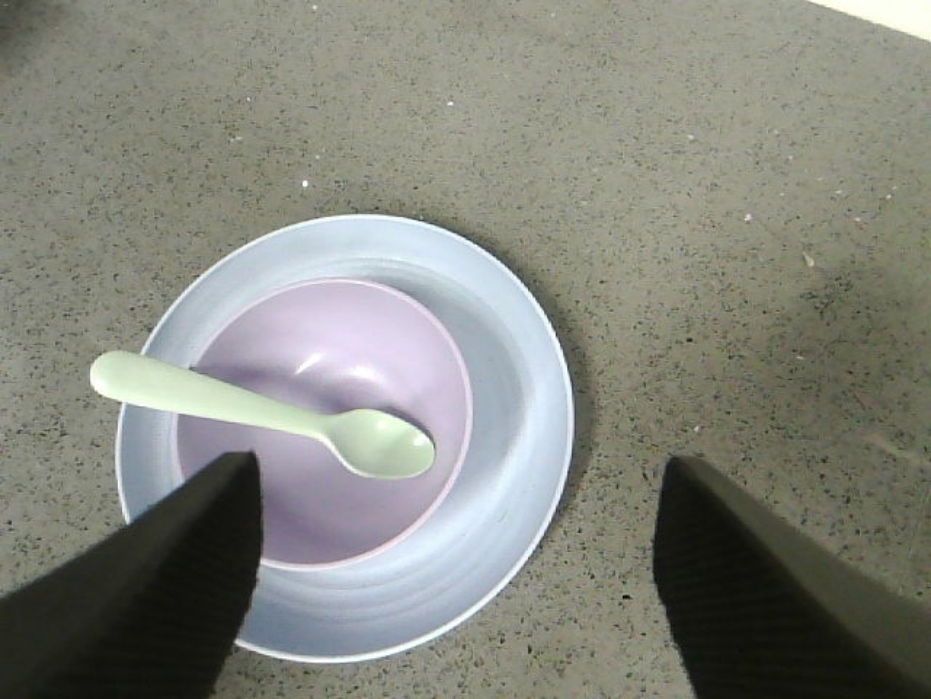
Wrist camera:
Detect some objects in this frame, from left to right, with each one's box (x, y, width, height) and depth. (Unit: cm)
1. light green spoon: [90, 351, 345, 128]; 34.8 cm
2. light blue plate: [116, 216, 457, 447]; 35.2 cm
3. light purple bowl: [176, 278, 297, 291]; 37.4 cm

